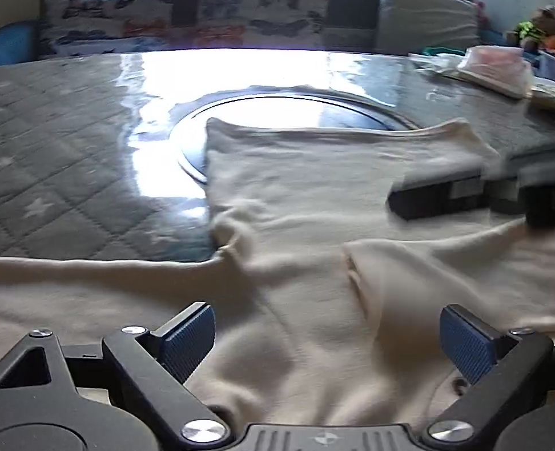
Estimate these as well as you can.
Query: Point to the quilted grey counter. Format: JSON
Result: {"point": [11, 171]}
Query: Can you see the cream long-sleeved shirt? Format: JSON
Result: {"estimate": true}
Query: Can you tell if pixel column 63, row 1 is closer to the camera than pixel column 292, row 330? Format: JSON
Result: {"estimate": false}
